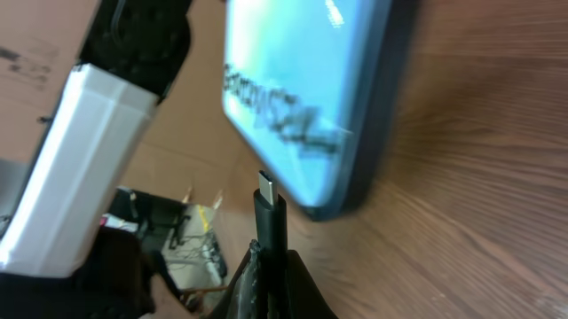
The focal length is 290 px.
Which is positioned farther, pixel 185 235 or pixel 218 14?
pixel 185 235

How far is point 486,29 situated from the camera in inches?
15.57

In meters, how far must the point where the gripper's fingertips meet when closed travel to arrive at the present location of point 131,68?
0.165

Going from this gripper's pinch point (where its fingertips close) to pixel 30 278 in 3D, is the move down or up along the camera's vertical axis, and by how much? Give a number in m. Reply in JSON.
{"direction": "down", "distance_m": 0.061}

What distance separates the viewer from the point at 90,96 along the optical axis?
191 mm

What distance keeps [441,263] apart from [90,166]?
38.5 centimetres

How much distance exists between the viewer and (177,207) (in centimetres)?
365.8

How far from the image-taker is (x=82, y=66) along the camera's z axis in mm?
184

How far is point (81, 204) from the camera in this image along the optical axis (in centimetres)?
22.2

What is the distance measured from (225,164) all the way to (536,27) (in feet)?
2.644

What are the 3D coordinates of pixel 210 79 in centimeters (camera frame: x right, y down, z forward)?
(-20.5, -23.0, 83.6)

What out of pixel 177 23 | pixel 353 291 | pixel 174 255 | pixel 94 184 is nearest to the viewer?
pixel 177 23

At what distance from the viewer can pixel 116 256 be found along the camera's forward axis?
287 mm

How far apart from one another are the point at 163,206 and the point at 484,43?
3681 millimetres

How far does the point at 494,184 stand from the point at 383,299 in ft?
0.681

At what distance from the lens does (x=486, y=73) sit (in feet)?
1.236

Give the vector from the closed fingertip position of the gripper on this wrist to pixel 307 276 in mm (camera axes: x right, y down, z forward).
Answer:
(7, -5, -21)

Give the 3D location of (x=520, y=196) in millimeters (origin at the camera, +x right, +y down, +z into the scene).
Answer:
(257, 41, 307)

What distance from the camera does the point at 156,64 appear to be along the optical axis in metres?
0.192

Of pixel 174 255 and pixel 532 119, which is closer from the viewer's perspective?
pixel 532 119

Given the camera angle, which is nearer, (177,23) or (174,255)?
(177,23)

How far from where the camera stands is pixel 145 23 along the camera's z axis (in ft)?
0.588

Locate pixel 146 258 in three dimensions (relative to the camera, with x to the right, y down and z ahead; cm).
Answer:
(-15.4, 11.4, 32.7)

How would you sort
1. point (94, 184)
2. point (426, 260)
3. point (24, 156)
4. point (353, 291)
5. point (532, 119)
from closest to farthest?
point (94, 184) < point (532, 119) < point (426, 260) < point (353, 291) < point (24, 156)

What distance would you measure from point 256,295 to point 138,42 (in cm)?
17.9

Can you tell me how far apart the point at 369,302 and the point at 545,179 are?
0.265 meters

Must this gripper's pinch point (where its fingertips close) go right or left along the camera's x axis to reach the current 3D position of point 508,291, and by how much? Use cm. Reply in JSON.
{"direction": "right", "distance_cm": 23.2}
